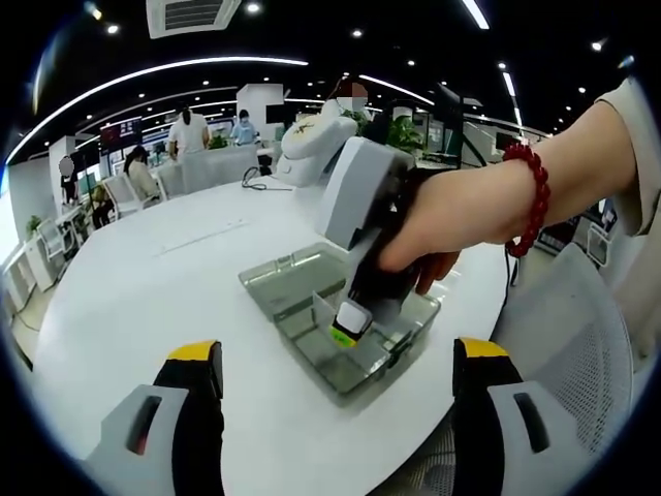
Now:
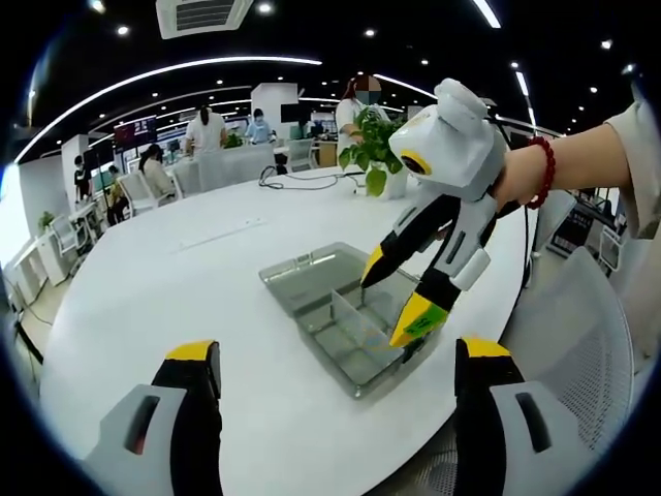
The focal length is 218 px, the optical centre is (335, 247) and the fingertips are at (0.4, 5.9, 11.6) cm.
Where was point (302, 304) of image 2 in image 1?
[282, 308]
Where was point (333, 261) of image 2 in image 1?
[315, 262]
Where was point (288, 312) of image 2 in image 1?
[268, 316]
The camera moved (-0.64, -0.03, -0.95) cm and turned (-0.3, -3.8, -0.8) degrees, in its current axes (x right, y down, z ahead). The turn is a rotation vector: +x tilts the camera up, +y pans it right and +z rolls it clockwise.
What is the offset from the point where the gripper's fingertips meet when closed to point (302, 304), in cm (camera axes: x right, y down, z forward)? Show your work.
In image 1: (282, 308)
Lens distortion: small
With the camera's turn undone = (282, 308) rotated by (0.3, 3.8, 0.8) degrees = (296, 305)
Disparity in x = 296 - 302 = -6 px, too small to triangulate
Depth ≈ 26.7 cm
Right of the camera ≈ -4.3 cm
Down from the camera ≈ 7.2 cm
Offset = (right, down, depth) - fingertips = (-4.3, 7.2, 26.7) - (0.4, 5.9, 11.6) = (-4.7, 1.3, 15.1) cm
If I closed now, would that point be between the fingertips? no
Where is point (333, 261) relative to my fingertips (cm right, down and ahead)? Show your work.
In image 1: (315, 262)
Lens distortion: small
With the camera's turn undone = (315, 262) rotated by (0.3, 3.8, 0.8) degrees = (329, 261)
Disparity in x = 329 - 333 = -4 px, too small to triangulate
Depth ≈ 35.6 cm
Right of the camera ≈ -0.5 cm
Down from the camera ≈ 2.4 cm
Offset = (right, down, depth) - fingertips = (-0.5, 2.4, 35.6) - (0.4, 5.9, 11.6) = (-0.9, -3.5, 24.0) cm
If I closed now, would that point be between the fingertips? no
